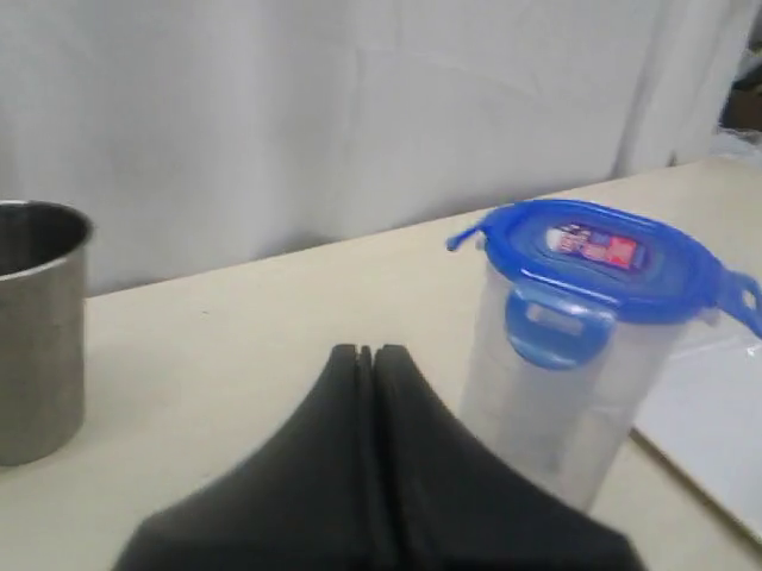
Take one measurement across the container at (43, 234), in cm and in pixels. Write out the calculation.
True span ≈ 13.9 cm
Edges: (45, 202), (45, 455)
Span in pixels = 455 - 202 = 253 px
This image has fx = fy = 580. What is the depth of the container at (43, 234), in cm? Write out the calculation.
Distance = focal length · true span / span in pixels = 580 · 13.9 / 253 = 31.9 cm
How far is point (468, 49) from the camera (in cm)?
58.9
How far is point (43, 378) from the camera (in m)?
0.292
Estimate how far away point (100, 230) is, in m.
0.457
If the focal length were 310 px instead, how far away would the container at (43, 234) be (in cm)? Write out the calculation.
Distance = focal length · true span / span in pixels = 310 · 13.9 / 253 = 17.0 cm
